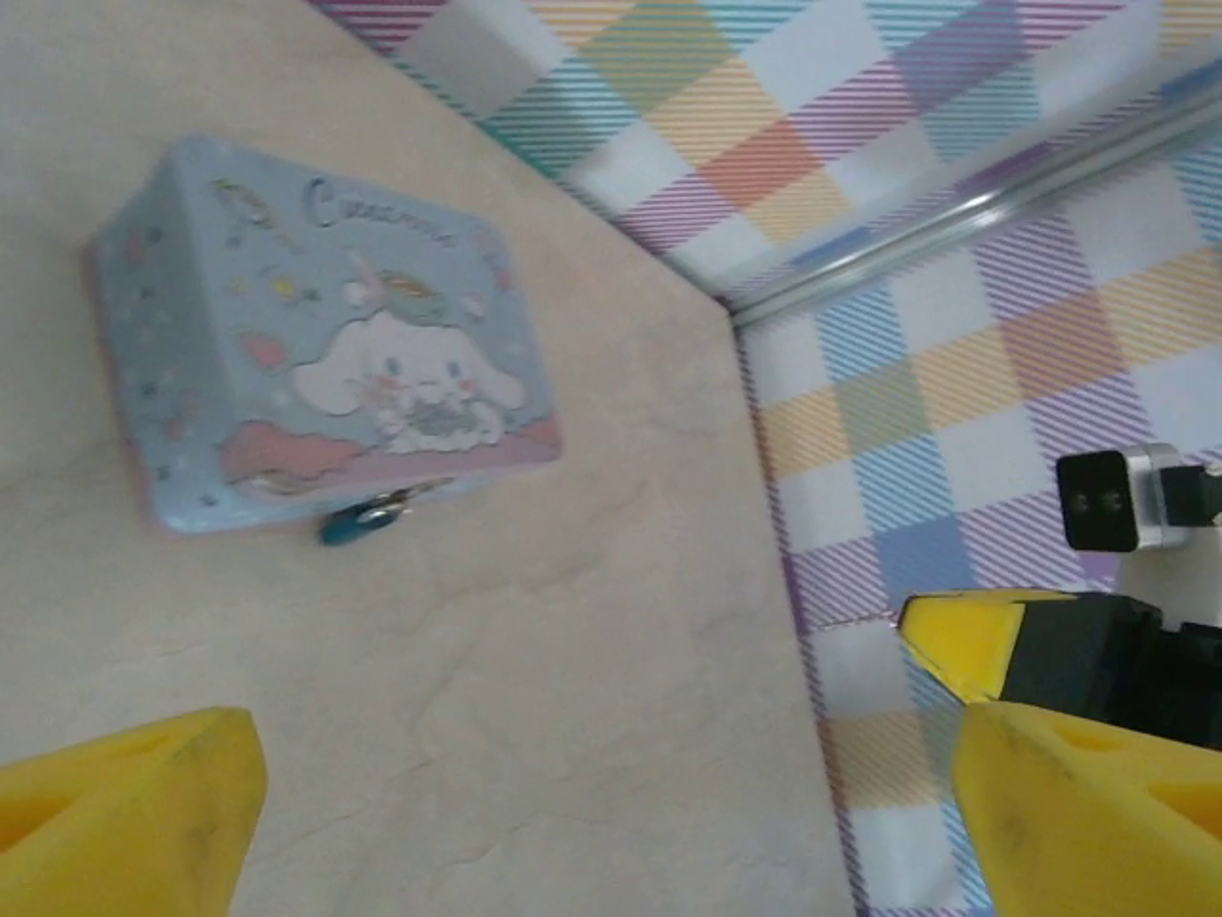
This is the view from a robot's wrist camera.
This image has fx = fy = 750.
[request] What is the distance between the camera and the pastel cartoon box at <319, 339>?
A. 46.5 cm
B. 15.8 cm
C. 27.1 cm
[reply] C
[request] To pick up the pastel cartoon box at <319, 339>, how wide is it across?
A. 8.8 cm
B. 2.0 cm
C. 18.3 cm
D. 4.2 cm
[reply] C
